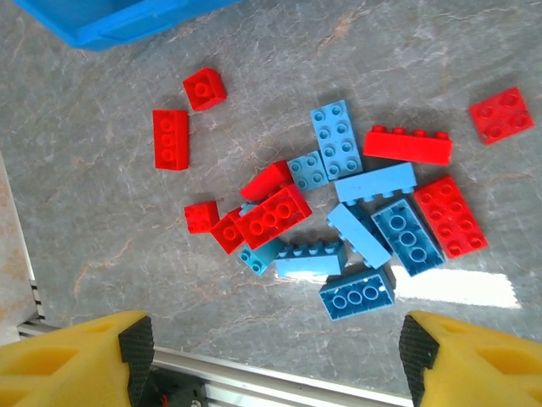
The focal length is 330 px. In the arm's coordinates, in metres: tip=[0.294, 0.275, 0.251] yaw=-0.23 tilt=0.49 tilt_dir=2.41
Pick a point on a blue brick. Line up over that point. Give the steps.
Blue brick: pixel (398, 222)
Spot straight below the gripper: (379, 193)
Gap right in the image ≈ 0.015 m
Gap up in the image ≈ -0.026 m
Image right, in the arm's axes = (cos(yaw), sin(yaw)) = (cos(-0.23), sin(-0.23)) = (0.974, -0.228)
Image up, in the arm's axes = (-sin(yaw), cos(yaw)) = (0.228, 0.974)
Move = gap right · image right + gap up · image up = 0.015 · (0.974, -0.228) + (-0.026) · (0.228, 0.974) = (0.009, -0.029) m
New position = tip + move = (0.294, 0.275) + (0.009, -0.029) = (0.303, 0.246) m
Distance to move = √(0.009² + (-0.029)²) = 0.030 m
Lined up before moving (within 0.02 m)? 0.030 ≥ 0.02, so no
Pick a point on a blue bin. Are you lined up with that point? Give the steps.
Blue bin: pixel (89, 25)
Spot straight below the gripper: (379, 193)
Gap right in the image ≈ -0.278 m
Gap up in the image ≈ 0.153 m
Image right, in the arm's axes = (cos(yaw), sin(yaw)) = (cos(-0.23), sin(-0.23)) = (0.974, -0.228)
Image up, in the arm's axes = (-sin(yaw), cos(yaw)) = (0.228, 0.974)
Move = gap right · image right + gap up · image up = -0.278 · (0.974, -0.228) + 0.153 · (0.228, 0.974) = (-0.236, 0.212) m
New position = tip + move = (0.294, 0.275) + (-0.236, 0.212) = (0.058, 0.487) m
Distance to move = √((-0.236)² + 0.212²) = 0.317 m
Lined up (within 0.02 m)? 0.317 ≥ 0.02, so no
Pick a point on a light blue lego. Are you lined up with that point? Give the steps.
Light blue lego: pixel (366, 292)
Spot straight below the gripper: (379, 193)
Gap right in the image ≈ -0.007 m
Gap up in the image ≈ -0.095 m
Image right, in the arm's axes = (cos(yaw), sin(yaw)) = (cos(-0.23), sin(-0.23)) = (0.974, -0.228)
Image up, in the arm's axes = (-sin(yaw), cos(yaw)) = (0.228, 0.974)
Move = gap right · image right + gap up · image up = -0.007 · (0.974, -0.228) + (-0.095) · (0.228, 0.974) = (-0.028, -0.091) m
New position = tip + move = (0.294, 0.275) + (-0.028, -0.091) = (0.266, 0.184) m
Distance to move = √((-0.028)² + (-0.091)²) = 0.095 m
Lined up (within 0.02 m)? 0.095 ≥ 0.02, so no
